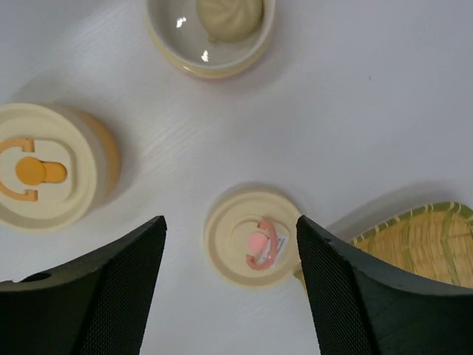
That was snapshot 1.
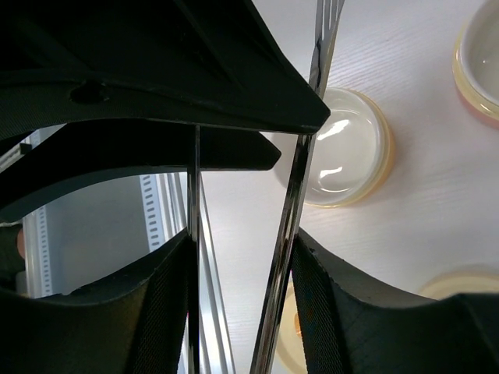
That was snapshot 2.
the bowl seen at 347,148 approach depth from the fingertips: 6.0 inches.
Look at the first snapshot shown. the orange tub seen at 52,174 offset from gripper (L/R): 6.1 inches to the left.
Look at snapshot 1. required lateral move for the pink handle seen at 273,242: Right.
